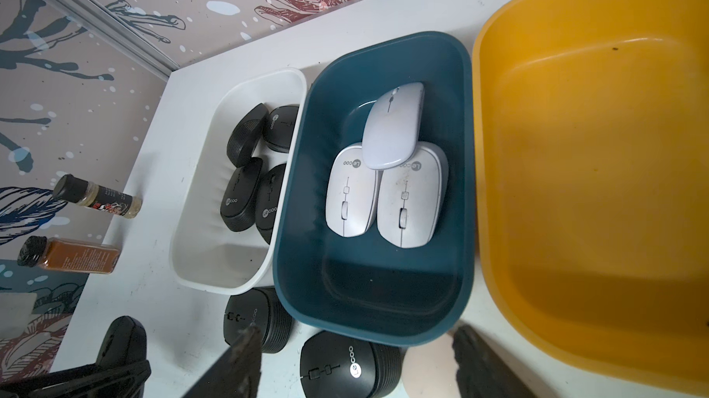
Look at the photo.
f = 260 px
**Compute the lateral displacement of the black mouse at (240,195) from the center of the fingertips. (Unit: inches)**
6.0 inches to the left

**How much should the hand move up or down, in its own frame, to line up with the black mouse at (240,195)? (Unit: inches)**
2.6 inches down

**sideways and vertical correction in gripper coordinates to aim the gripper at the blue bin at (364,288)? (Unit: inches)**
0.2 inches to the right, then 4.1 inches down

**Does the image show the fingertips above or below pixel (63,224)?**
below

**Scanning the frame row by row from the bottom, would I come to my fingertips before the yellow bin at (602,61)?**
yes

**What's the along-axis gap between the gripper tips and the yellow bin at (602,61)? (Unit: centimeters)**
18.8 centimeters

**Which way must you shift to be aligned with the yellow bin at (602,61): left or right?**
right

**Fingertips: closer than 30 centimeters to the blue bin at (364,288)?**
yes

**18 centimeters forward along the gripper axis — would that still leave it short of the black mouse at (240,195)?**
yes

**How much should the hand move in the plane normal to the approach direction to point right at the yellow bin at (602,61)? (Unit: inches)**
8.3 inches to the right, then 3.2 inches up

